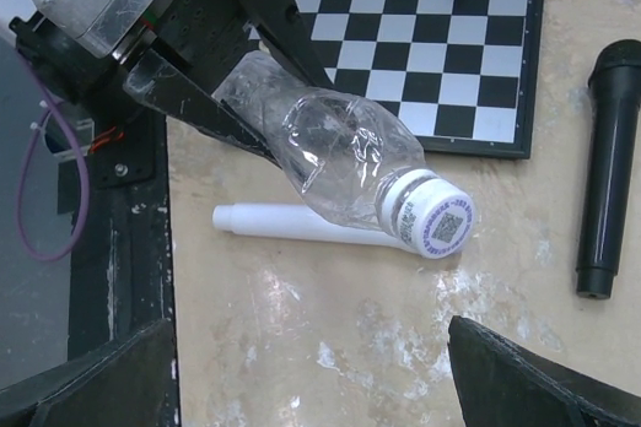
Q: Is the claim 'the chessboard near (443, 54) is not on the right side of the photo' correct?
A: no
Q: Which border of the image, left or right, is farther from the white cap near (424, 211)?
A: left
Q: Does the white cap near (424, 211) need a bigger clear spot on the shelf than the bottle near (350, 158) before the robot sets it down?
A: no
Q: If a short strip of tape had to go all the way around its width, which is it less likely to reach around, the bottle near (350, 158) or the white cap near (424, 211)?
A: the bottle
